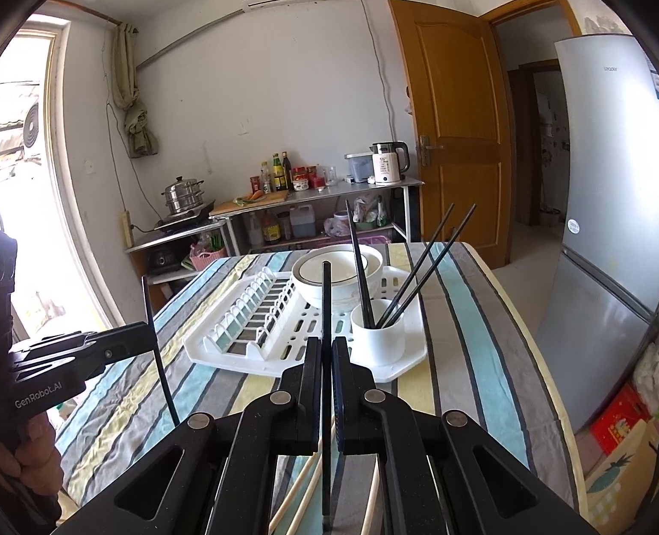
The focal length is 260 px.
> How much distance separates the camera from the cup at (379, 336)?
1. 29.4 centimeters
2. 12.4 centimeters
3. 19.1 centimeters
1.
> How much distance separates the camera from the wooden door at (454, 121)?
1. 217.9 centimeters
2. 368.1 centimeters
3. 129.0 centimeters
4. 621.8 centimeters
3.
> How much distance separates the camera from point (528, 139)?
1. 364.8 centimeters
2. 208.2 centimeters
2.
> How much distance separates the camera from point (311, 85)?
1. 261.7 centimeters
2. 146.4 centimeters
2.
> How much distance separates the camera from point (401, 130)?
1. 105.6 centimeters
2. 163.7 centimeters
2.
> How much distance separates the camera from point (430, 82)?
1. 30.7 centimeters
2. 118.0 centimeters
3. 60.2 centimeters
2.
